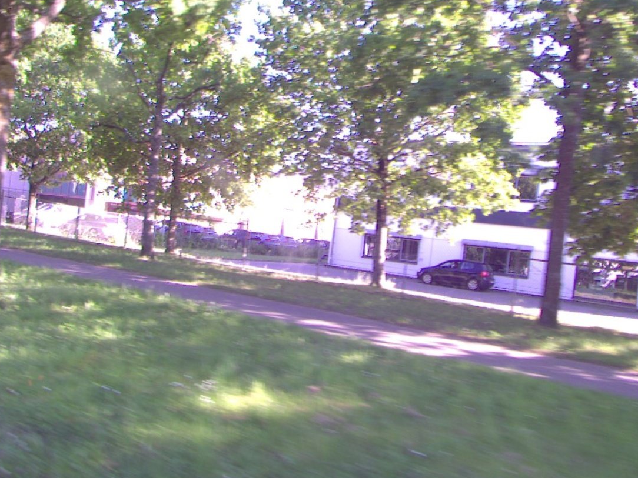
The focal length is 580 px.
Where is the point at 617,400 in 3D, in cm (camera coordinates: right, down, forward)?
(321, 167, 599)

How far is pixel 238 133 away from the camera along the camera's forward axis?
23.8 metres

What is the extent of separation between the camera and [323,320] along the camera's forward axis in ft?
33.3

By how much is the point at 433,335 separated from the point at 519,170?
151 inches

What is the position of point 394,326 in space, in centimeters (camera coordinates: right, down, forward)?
(136, 151, 1024)

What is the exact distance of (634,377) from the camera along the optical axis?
7.74 metres

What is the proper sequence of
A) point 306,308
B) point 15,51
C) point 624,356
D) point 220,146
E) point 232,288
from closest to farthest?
1. point 15,51
2. point 624,356
3. point 306,308
4. point 232,288
5. point 220,146

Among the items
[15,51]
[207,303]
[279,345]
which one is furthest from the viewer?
[207,303]

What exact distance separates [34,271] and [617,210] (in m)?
13.1

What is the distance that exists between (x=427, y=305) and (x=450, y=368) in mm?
7756

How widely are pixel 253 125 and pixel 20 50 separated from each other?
14317 millimetres

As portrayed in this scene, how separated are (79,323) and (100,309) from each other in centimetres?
116

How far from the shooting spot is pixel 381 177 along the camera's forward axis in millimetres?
18336

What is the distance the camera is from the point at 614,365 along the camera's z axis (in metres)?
8.33

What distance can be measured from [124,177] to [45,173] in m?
5.64

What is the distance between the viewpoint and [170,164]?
23713 mm

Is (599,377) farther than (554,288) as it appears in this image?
No

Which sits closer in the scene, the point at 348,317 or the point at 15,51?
the point at 15,51

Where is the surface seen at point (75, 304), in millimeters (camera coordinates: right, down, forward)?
(-3508, 914, 8649)

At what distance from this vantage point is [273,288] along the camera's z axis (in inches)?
557

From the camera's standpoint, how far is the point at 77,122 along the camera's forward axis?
17.5 meters

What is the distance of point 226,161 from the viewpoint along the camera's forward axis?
23.3m
